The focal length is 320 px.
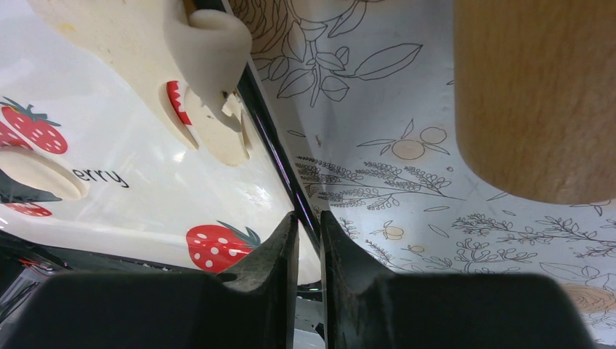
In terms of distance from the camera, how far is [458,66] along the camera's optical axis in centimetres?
6.2

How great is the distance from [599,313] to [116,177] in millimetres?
291

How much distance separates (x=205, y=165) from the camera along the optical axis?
0.154 metres

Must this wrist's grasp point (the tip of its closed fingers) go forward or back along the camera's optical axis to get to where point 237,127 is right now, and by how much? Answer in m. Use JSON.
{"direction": "back", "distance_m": 0.036}

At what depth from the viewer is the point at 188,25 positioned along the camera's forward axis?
7.7 cm

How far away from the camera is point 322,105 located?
0.109 meters

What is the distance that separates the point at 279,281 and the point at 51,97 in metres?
0.143

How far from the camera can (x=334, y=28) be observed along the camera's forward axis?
0.286ft

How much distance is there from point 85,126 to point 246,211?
9.1 centimetres

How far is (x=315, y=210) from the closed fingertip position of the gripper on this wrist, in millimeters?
16

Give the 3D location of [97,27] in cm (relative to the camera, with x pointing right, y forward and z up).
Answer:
(-6.6, 9.7, 4.7)

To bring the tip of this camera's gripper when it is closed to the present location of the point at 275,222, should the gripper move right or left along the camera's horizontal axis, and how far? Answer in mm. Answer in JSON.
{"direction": "left", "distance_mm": 20}

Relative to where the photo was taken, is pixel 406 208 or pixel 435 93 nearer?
pixel 435 93

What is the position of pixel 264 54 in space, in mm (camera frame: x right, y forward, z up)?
(-15, 99, 39)

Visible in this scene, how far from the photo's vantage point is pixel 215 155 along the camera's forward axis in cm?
13.9

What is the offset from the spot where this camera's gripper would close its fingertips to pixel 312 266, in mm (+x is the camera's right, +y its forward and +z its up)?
(2, 61, -41)

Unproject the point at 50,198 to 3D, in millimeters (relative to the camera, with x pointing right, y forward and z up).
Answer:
(-204, 243, -16)

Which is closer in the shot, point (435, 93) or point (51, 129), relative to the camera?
point (435, 93)

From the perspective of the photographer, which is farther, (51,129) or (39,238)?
(39,238)

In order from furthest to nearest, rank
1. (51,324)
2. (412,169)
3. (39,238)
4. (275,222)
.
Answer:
(39,238), (275,222), (412,169), (51,324)

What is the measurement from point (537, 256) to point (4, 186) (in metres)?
0.365

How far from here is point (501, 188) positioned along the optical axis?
0.219 feet

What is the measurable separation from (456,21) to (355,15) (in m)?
0.034

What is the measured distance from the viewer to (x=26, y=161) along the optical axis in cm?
19.7

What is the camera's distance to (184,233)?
0.754 ft

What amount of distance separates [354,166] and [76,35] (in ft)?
0.356

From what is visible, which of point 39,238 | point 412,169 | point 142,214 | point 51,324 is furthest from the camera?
point 39,238
